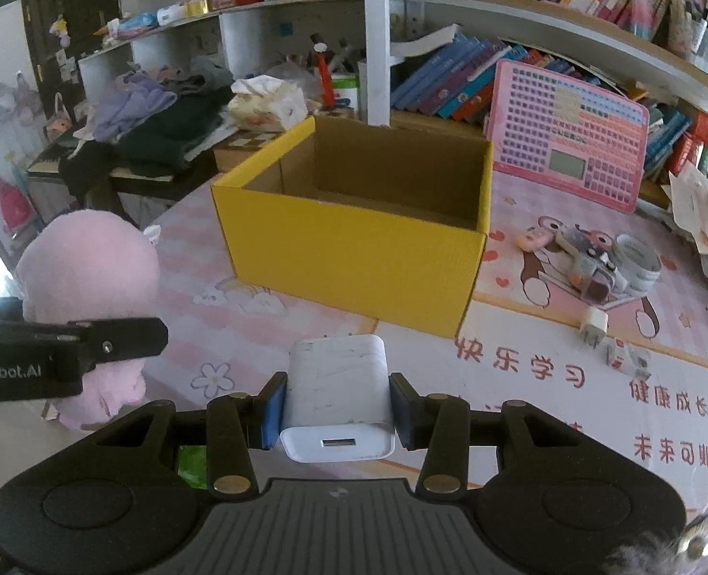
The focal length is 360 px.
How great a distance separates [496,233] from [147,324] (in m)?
0.424

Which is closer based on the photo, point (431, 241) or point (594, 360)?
point (431, 241)

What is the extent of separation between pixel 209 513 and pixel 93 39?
1.894 m

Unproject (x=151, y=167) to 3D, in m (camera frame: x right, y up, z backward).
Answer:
(-0.372, 0.225, -0.559)

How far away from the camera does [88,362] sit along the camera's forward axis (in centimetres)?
9.9

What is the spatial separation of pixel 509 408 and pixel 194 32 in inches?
53.75

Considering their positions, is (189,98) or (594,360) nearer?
(594,360)

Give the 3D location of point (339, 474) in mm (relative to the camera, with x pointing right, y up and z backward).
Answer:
(-9, -135, -233)

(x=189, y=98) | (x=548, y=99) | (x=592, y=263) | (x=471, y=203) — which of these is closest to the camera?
(x=592, y=263)

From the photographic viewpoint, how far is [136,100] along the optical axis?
577mm

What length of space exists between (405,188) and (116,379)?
0.411m

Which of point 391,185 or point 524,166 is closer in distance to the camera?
point 391,185

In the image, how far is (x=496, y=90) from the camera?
53.6 centimetres

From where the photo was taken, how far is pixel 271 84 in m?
0.561

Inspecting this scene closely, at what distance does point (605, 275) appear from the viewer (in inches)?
13.22

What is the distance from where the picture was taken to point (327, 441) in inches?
4.54

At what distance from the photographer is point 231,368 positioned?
29.7 cm

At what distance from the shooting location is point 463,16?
2.081ft

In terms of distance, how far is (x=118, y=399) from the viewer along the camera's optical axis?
14.3 centimetres

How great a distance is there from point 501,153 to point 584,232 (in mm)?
211

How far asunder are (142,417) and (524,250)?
43.8 cm

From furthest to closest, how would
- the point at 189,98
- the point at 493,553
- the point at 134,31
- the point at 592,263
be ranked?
the point at 134,31 > the point at 189,98 > the point at 592,263 > the point at 493,553

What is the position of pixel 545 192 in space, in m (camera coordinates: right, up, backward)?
(0.332, 0.164, -0.538)
